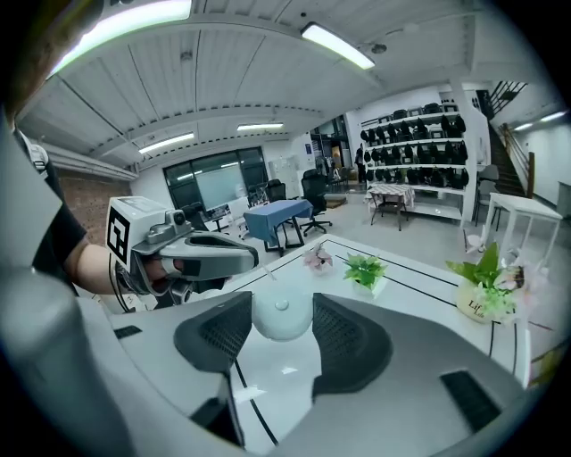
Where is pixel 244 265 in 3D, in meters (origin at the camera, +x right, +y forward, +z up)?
(-0.042, 0.138, -0.041)

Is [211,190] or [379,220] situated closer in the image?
[379,220]

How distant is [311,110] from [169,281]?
4.540m

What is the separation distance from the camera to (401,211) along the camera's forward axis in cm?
237.6

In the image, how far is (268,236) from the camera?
1626 mm

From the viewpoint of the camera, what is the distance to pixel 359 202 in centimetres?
361.4

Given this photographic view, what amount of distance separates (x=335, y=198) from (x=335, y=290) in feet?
13.949

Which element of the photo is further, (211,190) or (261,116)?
(211,190)

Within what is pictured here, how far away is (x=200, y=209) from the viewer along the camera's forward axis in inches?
162.68

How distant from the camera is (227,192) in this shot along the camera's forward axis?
4569 mm

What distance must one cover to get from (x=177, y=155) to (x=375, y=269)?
5.255 meters

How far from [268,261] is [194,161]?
14.060 feet

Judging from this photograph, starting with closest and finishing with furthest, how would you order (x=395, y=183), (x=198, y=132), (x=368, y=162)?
(x=395, y=183) < (x=368, y=162) < (x=198, y=132)

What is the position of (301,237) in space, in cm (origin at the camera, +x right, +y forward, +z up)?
(28.5, 220.3, -18.3)

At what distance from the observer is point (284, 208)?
5.517 feet

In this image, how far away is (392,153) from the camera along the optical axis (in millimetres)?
1962

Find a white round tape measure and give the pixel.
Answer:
[281,317]

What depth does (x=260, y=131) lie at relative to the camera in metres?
4.000
